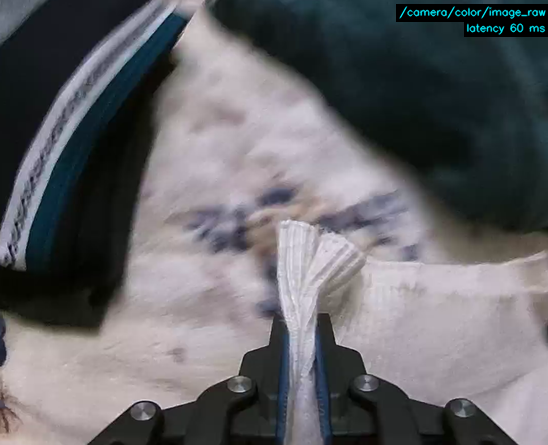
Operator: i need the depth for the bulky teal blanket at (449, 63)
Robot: Approximately 198 millimetres.
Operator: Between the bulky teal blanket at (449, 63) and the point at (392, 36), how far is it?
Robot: They're about 51 millimetres apart.
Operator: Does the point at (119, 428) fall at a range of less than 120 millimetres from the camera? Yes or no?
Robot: yes
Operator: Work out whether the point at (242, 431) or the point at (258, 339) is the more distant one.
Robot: The farther one is the point at (258, 339).
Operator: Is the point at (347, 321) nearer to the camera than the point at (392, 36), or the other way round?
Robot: The point at (347, 321) is nearer.
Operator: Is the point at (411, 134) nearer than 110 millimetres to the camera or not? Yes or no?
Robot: no
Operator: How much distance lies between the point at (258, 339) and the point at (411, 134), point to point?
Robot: Just about 193 millimetres.
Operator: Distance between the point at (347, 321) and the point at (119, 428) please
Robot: 124 millimetres
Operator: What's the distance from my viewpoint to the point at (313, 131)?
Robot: Roughly 205 millimetres.
